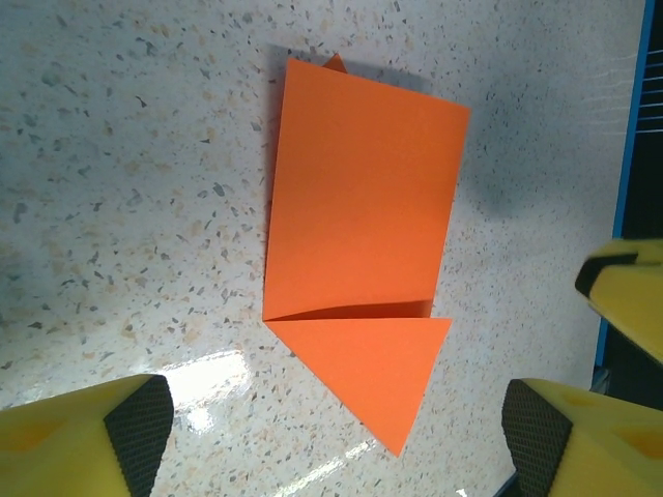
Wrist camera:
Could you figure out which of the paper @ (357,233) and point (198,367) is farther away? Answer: the paper @ (357,233)
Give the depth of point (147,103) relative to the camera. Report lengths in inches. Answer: 4.6 in
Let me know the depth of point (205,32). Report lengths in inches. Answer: 4.9 in
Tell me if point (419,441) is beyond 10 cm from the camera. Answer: yes
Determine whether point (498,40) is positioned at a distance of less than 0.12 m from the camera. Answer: no
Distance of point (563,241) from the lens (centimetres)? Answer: 39.7 cm
